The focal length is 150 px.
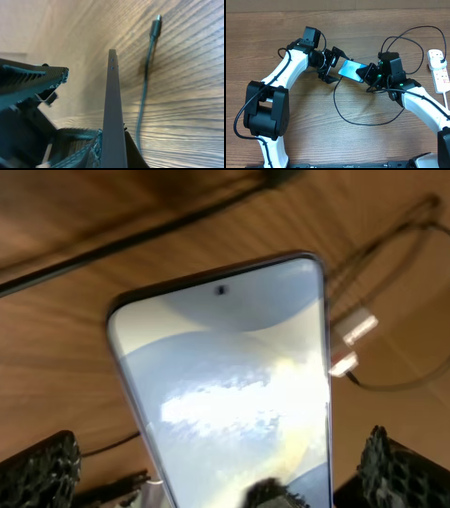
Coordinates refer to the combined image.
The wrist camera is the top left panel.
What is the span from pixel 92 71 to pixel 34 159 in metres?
0.20

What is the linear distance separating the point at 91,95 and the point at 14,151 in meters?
0.20

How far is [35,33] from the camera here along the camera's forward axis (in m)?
0.66

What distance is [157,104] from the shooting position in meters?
0.20

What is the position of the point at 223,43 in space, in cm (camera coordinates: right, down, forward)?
(10.7, -3.9, 13.9)

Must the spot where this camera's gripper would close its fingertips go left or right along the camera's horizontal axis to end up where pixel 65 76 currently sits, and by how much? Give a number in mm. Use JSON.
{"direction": "left", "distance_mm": 44}

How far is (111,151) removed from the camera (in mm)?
65

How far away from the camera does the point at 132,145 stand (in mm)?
72

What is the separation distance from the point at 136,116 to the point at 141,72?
0.07m

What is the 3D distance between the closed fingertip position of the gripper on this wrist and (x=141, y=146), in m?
0.16

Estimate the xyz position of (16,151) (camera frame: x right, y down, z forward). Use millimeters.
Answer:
(-91, 64, 147)

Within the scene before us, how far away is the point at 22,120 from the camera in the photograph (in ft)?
0.54

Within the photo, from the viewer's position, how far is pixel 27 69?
13.6 centimetres

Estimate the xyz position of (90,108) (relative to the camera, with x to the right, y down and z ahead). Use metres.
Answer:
(-0.047, 0.056, 0.344)

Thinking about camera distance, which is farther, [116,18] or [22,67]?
[116,18]

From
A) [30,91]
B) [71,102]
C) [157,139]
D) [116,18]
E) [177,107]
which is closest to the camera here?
[30,91]

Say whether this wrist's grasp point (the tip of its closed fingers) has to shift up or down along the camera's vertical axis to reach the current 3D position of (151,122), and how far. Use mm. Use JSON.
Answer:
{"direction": "down", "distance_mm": 21}

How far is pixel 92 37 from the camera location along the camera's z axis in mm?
315

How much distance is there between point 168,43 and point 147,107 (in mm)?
92

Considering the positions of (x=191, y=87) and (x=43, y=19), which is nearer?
(x=191, y=87)

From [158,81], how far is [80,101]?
23.6 centimetres

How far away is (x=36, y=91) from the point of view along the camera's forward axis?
11.8cm

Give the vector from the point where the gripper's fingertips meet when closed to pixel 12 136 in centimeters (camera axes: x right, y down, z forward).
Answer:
(-9.9, 1.6, 5.3)

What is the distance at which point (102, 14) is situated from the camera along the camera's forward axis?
11.02 inches

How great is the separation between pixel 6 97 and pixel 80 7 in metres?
0.30

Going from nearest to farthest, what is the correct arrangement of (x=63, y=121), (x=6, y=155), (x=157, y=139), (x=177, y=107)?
(x=6, y=155) → (x=177, y=107) → (x=157, y=139) → (x=63, y=121)

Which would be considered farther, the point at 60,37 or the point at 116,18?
the point at 60,37
